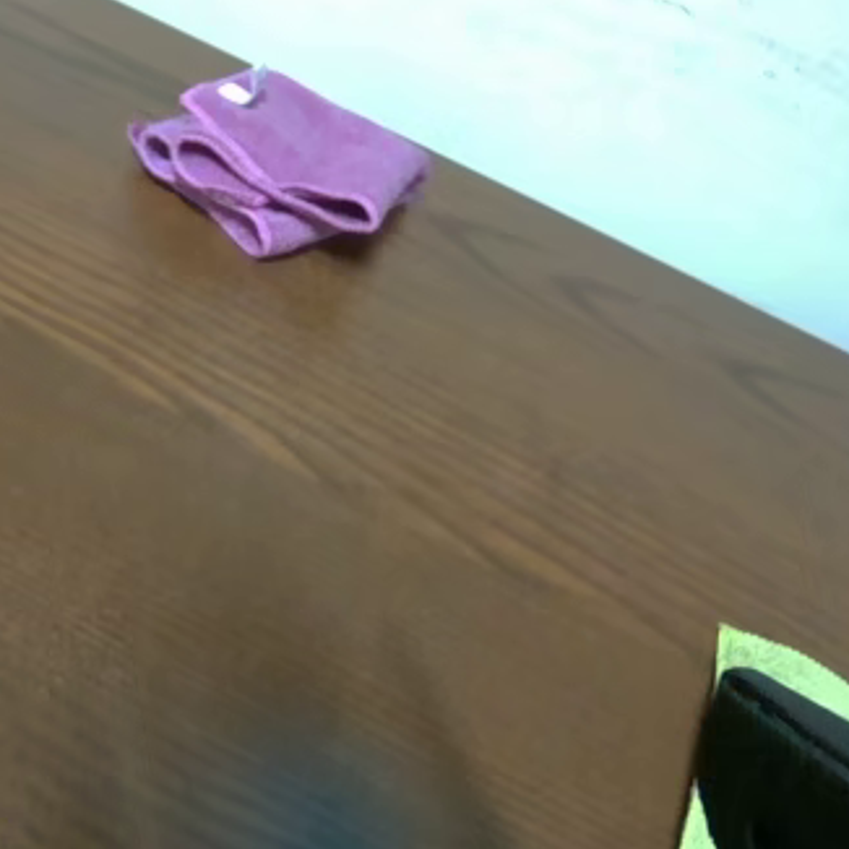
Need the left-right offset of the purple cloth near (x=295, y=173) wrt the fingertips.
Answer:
Left by 5 millimeters.
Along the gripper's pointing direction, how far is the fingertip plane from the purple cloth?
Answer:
Approximately 367 millimeters.
